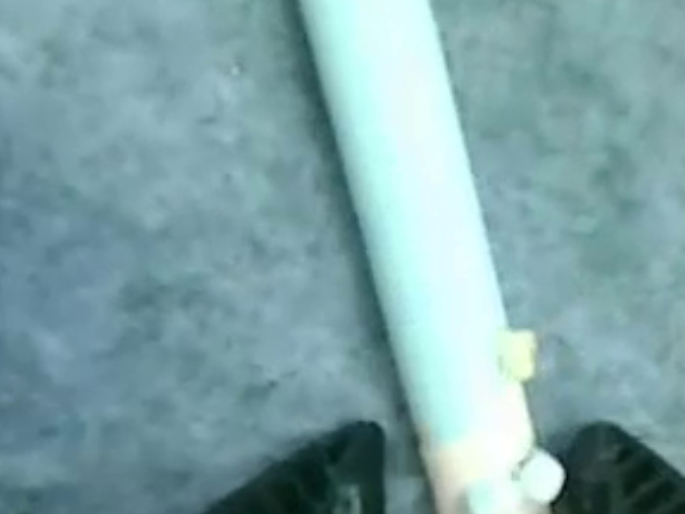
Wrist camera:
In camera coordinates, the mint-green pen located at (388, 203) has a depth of 10.7 centimetres.
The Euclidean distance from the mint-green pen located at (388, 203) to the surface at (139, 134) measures 2.7 centimetres.
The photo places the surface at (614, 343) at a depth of 11.6 centimetres.
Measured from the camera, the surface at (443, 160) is 10.6 centimetres away.
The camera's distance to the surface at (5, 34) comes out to 11.2 centimetres.
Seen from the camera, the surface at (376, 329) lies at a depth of 11.7 centimetres.
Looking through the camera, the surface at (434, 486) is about 11.4 centimetres away.
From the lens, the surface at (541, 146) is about 11.1 centimetres away.
